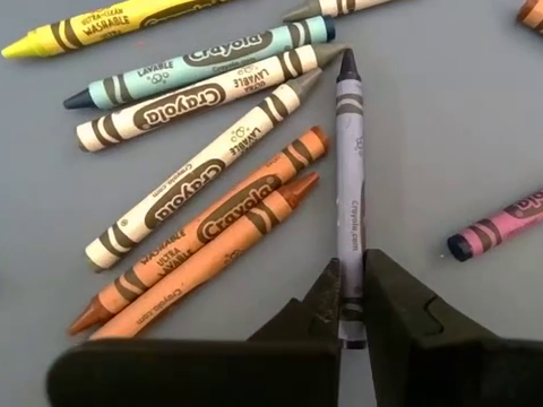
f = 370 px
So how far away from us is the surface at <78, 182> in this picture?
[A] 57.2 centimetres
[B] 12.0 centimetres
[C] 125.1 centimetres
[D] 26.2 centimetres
B
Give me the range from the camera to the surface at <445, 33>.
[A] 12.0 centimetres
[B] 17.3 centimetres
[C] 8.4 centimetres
A
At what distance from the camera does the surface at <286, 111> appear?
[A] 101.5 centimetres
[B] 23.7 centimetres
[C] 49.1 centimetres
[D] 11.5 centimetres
D
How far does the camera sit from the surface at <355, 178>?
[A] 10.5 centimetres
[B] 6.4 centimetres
A
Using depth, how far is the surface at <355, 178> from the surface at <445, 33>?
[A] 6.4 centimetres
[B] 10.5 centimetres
A
